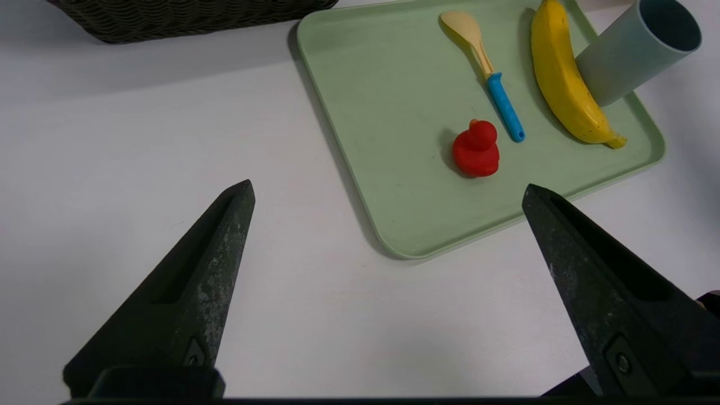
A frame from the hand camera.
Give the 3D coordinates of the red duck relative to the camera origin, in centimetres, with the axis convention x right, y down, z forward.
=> [10.9, -4.9, 33.9]
